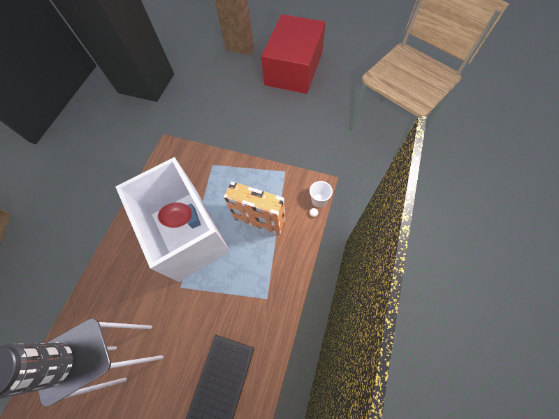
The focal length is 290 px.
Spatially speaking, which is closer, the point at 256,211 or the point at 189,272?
the point at 256,211

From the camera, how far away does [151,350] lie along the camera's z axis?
0.91 m

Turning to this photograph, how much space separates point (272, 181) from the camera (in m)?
1.13

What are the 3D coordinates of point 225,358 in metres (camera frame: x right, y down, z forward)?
(-0.164, 0.452, 0.876)

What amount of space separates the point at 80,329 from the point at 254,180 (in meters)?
0.71

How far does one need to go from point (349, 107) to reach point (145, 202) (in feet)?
5.67

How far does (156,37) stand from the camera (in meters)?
2.11

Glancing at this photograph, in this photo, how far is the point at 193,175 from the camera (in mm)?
1158

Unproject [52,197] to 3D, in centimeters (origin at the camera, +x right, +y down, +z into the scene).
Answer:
(-156.5, -8.4, 199.5)

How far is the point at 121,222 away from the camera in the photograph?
1089 mm

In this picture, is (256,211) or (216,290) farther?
(216,290)

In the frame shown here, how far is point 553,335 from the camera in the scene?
1.53 meters

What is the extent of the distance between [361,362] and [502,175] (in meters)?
1.90

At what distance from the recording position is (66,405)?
858mm

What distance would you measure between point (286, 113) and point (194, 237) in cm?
147.0

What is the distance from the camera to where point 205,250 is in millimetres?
891

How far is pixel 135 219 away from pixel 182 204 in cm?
19.8

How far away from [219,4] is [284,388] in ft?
8.46

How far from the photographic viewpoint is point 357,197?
1.90 metres

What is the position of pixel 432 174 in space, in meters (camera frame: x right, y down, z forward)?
(1.027, -0.233, 1.945)
